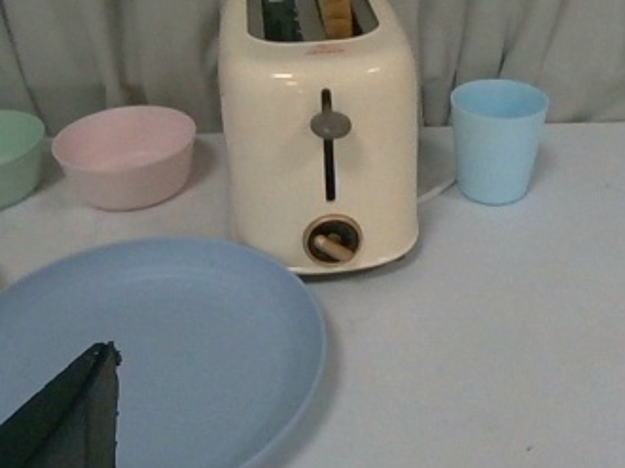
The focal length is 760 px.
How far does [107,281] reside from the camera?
52.1 cm

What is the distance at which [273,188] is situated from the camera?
1.600 ft

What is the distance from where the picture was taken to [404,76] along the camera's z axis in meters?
0.468

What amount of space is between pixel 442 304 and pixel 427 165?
185 millimetres

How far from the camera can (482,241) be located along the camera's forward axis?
56.9 centimetres

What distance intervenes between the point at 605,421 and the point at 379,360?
0.134 m

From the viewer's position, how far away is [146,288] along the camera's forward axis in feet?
1.718

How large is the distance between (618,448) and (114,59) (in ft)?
1.644

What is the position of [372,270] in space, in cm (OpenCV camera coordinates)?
(4.3, 2.5, 54.7)

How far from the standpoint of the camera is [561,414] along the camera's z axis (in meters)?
0.432

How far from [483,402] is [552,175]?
0.901ft

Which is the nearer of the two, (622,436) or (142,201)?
(622,436)

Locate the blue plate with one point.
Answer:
(125, 368)

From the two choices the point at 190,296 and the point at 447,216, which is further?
the point at 447,216

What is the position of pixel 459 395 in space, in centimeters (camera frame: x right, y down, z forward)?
(8.6, 9.3, 44.6)

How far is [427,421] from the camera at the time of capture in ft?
1.412

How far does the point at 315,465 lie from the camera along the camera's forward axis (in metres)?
0.408

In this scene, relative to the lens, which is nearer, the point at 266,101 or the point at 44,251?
the point at 266,101
